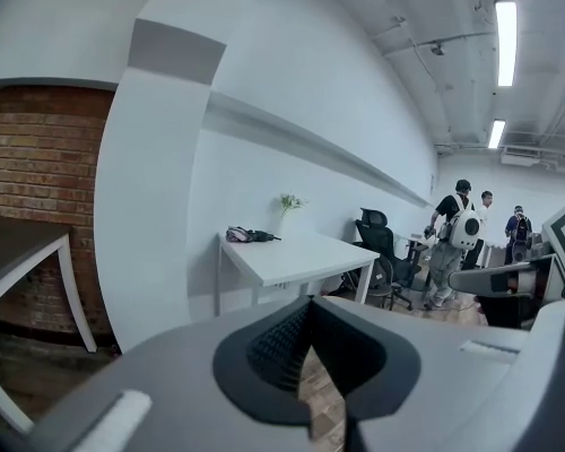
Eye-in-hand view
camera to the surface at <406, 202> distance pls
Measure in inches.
about 102 inches

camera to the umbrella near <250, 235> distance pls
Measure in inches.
about 35 inches

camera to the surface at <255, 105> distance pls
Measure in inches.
about 31 inches

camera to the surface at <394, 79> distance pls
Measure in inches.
about 62 inches

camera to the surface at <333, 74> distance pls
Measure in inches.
about 40 inches

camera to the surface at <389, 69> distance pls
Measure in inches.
about 58 inches

